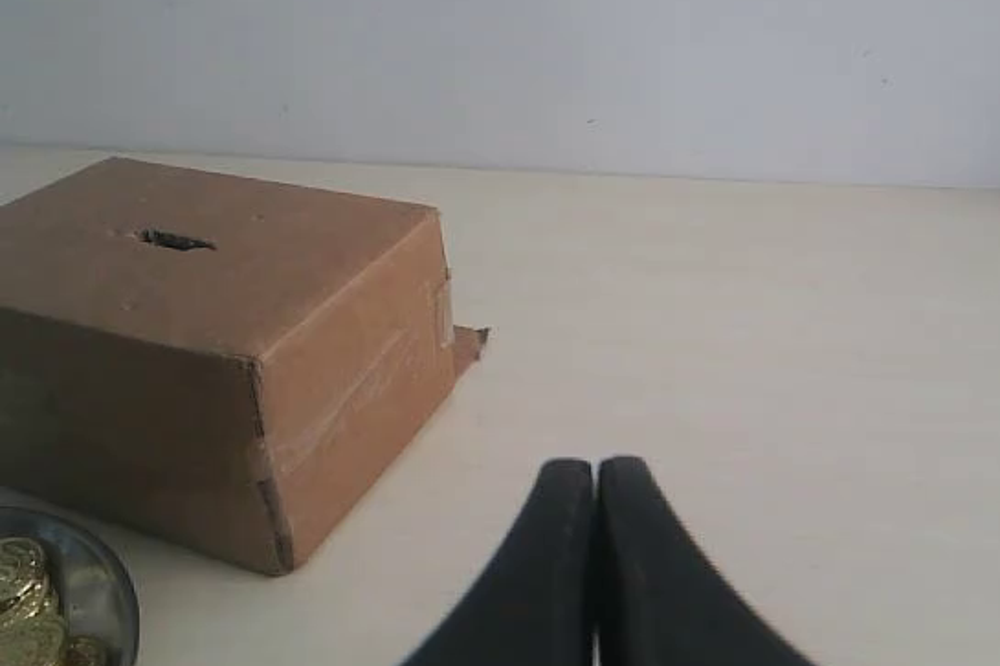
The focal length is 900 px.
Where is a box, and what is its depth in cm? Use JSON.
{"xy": [226, 345], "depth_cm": 32.7}
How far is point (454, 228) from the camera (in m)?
0.658
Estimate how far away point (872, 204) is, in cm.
68.2
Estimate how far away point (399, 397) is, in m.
0.426
